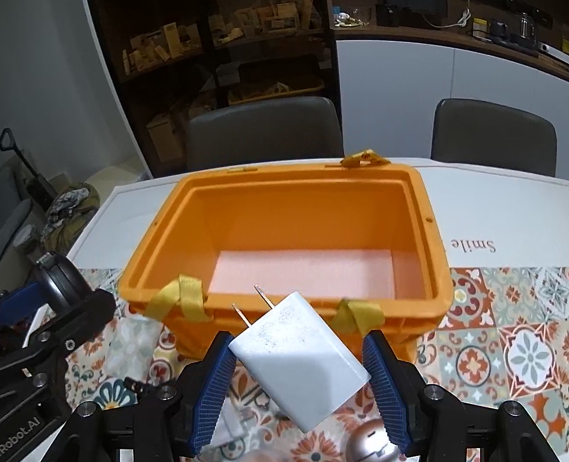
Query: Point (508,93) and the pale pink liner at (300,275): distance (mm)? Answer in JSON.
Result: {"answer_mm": 1034}
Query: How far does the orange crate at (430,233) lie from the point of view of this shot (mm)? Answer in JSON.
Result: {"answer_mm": 224}
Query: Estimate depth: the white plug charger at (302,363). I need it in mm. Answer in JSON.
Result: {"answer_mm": 92}
